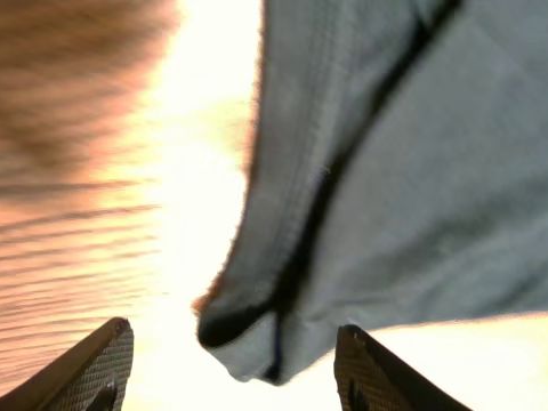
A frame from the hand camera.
The lateral correction needed for the grey garment at (421, 220) is to the right.
Moving straight along its axis, the tool tip reaches the level of the grey garment at (421, 220) after 6.4 centimeters.
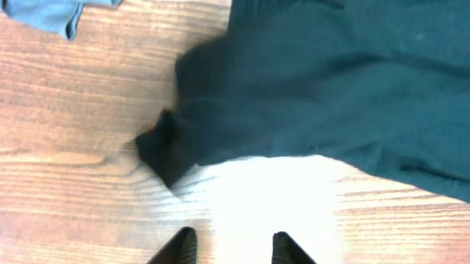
The lateral correction needed for the grey garment at (50, 13) is to the left.
Moving straight along its axis, the tool tip reaches the level of the dark fabric at (352, 79) after 17.9 centimeters.
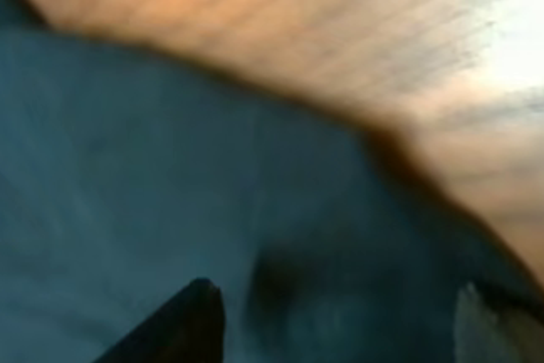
The lateral correction needed for the dark fabric at (51, 175) is to the left.
Moving straight along its axis, the tool tip reaches the level of the dark fabric at (51, 175) after 6.2 centimeters.
